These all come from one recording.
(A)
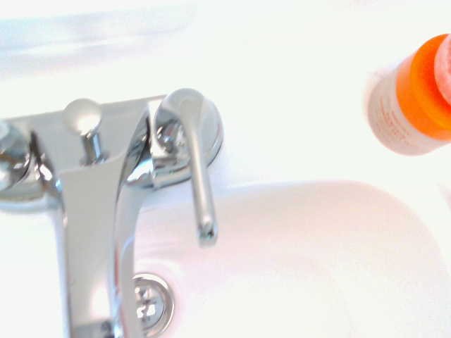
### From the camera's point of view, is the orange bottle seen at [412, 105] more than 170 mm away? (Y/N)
Y

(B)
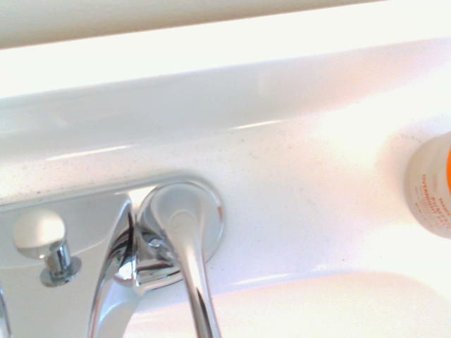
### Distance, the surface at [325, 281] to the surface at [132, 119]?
127 mm

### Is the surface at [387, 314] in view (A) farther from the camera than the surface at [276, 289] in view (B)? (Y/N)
Y

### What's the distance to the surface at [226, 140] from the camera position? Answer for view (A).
268 mm

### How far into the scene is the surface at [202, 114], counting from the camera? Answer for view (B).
220 mm

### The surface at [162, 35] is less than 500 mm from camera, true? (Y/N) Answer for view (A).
Y

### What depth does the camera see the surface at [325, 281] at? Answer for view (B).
218 mm

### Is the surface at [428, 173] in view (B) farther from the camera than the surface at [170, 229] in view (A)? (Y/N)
N

